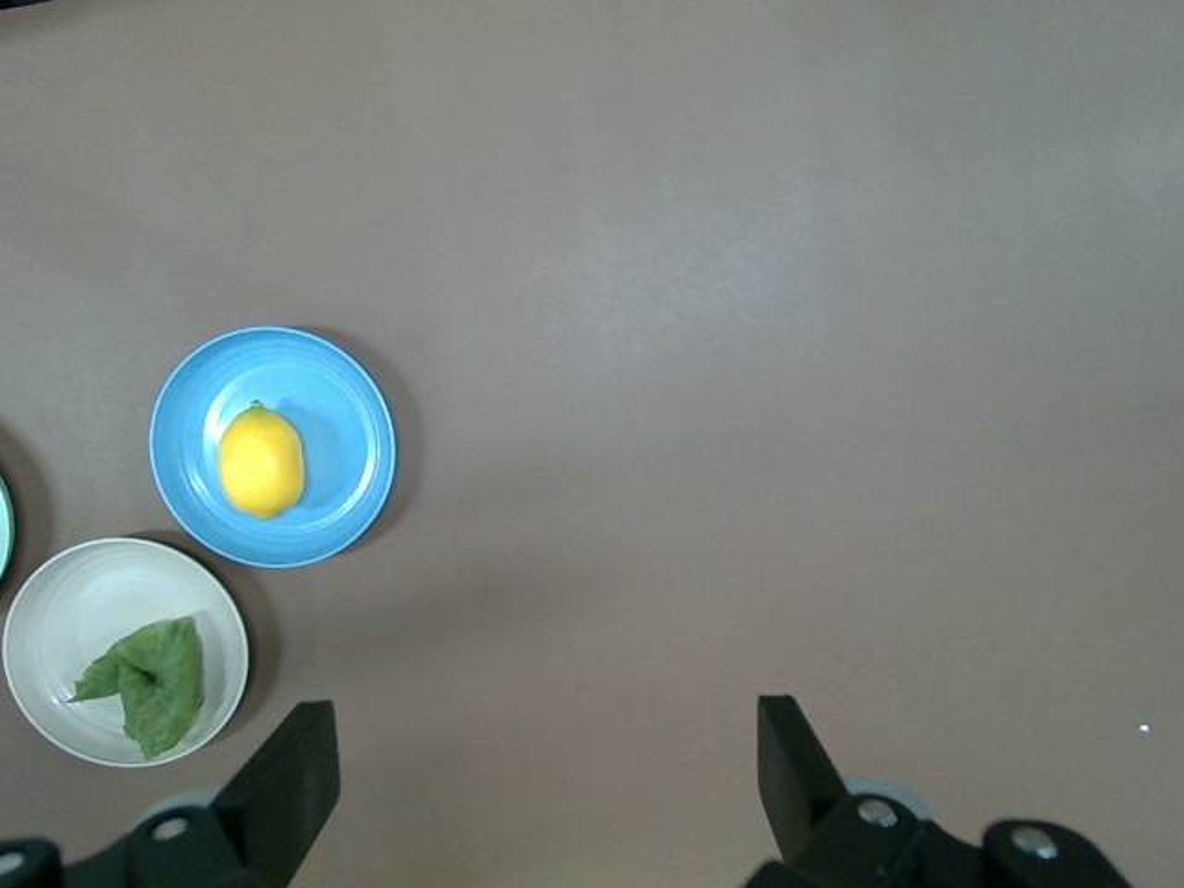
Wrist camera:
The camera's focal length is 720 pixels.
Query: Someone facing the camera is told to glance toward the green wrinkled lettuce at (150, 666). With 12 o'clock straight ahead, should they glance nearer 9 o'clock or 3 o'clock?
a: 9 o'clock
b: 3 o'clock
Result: b
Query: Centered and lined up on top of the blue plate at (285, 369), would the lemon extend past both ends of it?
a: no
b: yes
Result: a
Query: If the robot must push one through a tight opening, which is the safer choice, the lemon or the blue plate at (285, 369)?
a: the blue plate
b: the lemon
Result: b
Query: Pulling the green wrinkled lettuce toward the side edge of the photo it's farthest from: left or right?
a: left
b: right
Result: b
